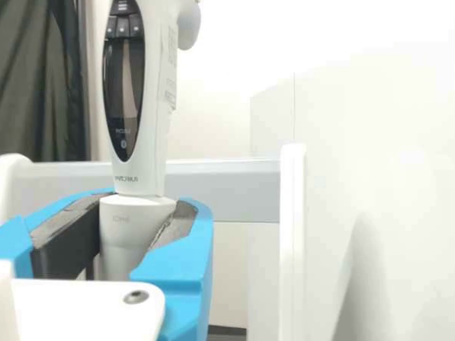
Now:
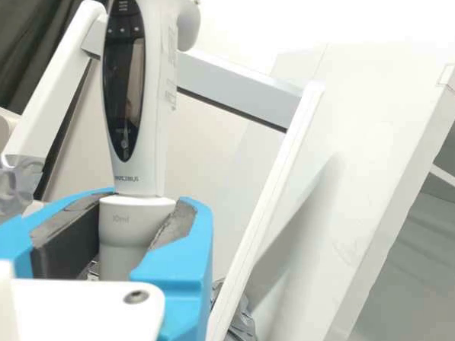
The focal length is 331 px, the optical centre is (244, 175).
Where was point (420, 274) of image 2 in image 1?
out of view
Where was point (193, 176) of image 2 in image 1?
[227, 236]
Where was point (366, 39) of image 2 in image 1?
[336, 53]
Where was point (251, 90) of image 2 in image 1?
[215, 187]
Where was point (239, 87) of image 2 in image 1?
[200, 189]
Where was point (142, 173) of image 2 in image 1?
moved
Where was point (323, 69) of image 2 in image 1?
[302, 104]
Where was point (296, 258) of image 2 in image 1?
out of view
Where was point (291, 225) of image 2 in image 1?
[343, 323]
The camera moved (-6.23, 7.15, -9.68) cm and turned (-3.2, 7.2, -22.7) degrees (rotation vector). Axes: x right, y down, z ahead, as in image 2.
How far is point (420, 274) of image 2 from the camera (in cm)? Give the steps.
In image 1: out of view, so can't triangulate
Estimated depth ≈ 55.2 cm
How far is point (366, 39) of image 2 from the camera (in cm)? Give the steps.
In image 1: (336, 53)
Lens distortion: small
Corrected for the turn = (336, 53) rotated by (3.2, -7.2, 22.7) degrees = (337, 73)
Shift in y = 73 - 39 = 34 px
Pixels from centre = 73 - 175 = -102 px
Depth = (focal length * move down - pixels from centre * move ahead) / shift = (331 * 7.15 - (-102) * (-9.68)) / 34 = (2366.65 - 987.36) / 34 = 1379.29 / 34 = 40.6 cm
